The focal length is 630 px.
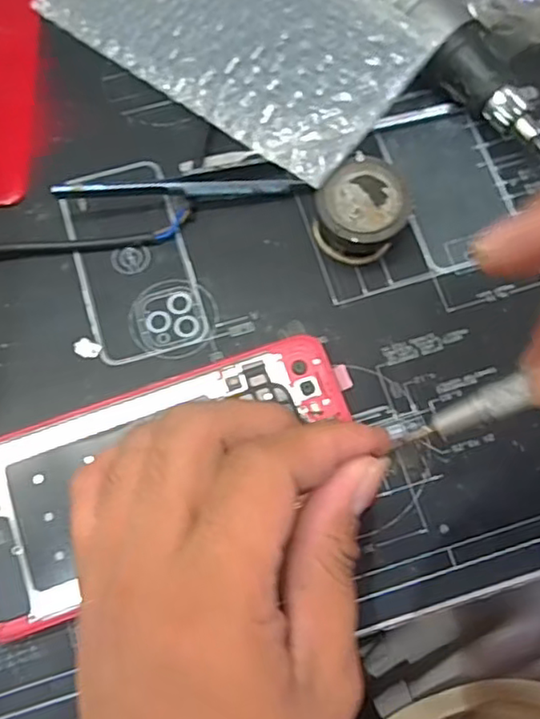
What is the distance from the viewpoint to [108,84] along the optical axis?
0.981ft

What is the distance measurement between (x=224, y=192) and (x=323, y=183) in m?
0.044

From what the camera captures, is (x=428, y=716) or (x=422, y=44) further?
(x=428, y=716)

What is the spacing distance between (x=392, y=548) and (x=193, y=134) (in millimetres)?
201

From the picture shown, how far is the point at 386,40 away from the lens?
268mm

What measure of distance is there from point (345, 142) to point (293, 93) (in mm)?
31

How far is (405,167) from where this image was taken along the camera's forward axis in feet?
0.954

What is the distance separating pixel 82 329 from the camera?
265 mm

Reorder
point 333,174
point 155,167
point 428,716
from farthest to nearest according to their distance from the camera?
point 428,716 > point 155,167 > point 333,174

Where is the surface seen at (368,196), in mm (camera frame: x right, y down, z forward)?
(40, -66, 260)

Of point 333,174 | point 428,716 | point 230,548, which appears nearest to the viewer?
point 230,548

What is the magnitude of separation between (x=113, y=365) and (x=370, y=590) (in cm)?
13.5

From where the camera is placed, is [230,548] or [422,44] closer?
[230,548]

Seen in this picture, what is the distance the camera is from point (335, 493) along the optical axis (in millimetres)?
180

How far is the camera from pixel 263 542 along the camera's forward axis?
0.157 meters

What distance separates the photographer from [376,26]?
0.884ft

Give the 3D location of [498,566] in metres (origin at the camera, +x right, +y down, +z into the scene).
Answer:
(0.088, 0.080, 0.239)

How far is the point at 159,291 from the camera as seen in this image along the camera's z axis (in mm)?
270

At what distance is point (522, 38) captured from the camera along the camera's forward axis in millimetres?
296

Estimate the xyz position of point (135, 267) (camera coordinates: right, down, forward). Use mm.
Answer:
(-58, -39, 273)

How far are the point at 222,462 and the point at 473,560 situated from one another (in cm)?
12.2

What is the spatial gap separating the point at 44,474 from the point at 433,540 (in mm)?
152

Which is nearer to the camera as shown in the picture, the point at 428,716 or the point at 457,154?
the point at 457,154
